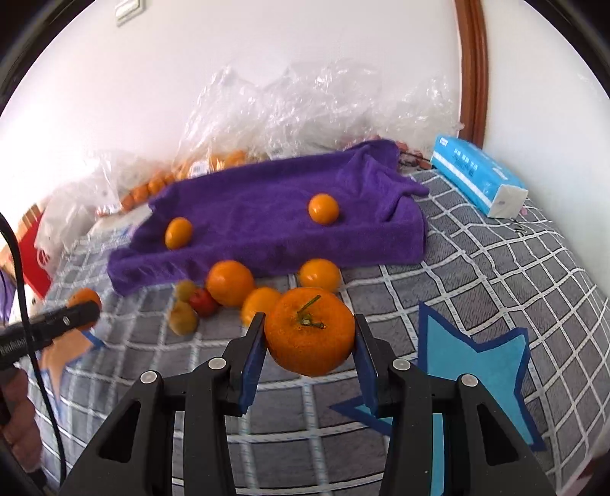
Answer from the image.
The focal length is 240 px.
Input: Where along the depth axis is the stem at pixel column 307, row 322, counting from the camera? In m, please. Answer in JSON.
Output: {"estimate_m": 0.094}
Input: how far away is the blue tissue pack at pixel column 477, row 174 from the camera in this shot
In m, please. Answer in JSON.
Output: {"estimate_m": 0.242}
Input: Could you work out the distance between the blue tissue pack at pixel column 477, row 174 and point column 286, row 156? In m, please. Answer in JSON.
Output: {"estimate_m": 0.304}
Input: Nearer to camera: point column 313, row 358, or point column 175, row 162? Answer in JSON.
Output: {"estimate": "point column 313, row 358"}
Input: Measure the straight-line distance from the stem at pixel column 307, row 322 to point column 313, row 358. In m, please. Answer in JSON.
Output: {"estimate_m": 0.015}
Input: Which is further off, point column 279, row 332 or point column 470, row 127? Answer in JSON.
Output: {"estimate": "point column 470, row 127"}
